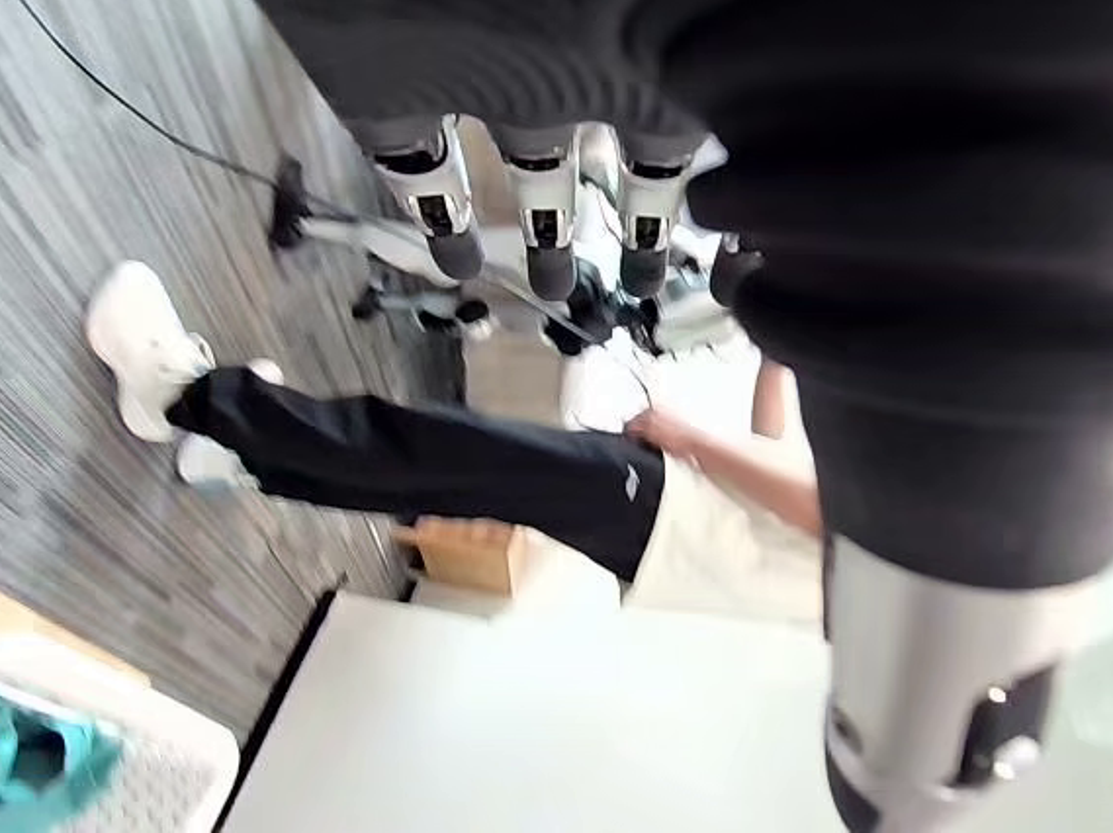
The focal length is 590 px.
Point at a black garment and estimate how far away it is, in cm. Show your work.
Pixel: (355, 452)
Endpoints: (178, 401), (653, 515)
Span in pixels = sqrt((653 - 178)**2 + (515 - 401)**2) = 488 px
True span ~ 74.8 cm
Distance from the camera = focal length * true span / span in pixels = 590 * 74.8 / 488 = 90.4 cm
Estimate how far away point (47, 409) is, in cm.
81.7
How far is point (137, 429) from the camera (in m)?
0.920
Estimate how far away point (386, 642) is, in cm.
153.7
